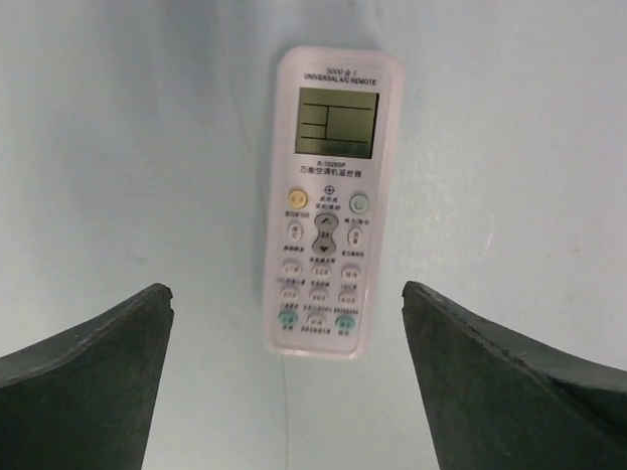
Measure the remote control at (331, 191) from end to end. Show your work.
True size ≈ 13.1 cm
Opposite edges: (317, 357), (343, 50)
Apparent size = √((343 − 317)² + (357 − 50)²) = 308 px
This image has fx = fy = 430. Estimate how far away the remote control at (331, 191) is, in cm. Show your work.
Depth = focal length × true size / apparent size = 430 × 13.1 / 308 = 18.3 cm
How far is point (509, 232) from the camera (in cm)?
19.6
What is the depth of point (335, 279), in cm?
18.9
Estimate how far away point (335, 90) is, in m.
0.171
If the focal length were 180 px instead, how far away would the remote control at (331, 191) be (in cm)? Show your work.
Depth = focal length × true size / apparent size = 180 × 13.1 / 308 = 7.7 cm
